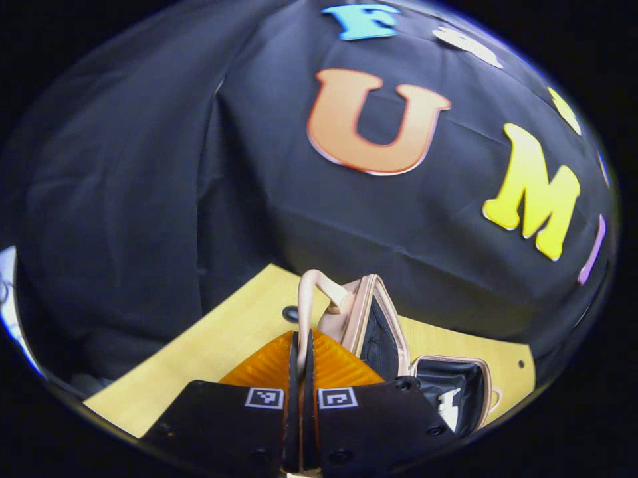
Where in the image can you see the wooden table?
[203, 358]

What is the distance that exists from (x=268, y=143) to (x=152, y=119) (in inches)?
11.65

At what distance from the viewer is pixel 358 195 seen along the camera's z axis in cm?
41.8

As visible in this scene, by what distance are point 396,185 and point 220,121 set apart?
44.8cm

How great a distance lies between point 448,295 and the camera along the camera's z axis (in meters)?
0.426

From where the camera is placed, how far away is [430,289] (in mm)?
437

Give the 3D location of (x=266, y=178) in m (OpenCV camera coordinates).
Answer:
(-0.116, -0.155, 0.448)

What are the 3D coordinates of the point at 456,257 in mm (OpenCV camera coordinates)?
(303, 44, 392)

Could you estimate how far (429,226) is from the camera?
395 mm

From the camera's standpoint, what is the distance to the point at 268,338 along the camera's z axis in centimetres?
32.4

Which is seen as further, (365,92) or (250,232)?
(250,232)

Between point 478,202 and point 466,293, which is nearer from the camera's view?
point 478,202

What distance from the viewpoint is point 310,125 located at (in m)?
0.392

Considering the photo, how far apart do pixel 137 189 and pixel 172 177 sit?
0.311 feet

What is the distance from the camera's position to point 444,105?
0.298m

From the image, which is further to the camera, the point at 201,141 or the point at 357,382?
the point at 201,141

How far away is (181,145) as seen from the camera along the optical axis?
1.215ft

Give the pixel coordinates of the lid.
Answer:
[372,318]

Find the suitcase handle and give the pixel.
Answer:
[309, 293]

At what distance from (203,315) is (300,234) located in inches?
18.15
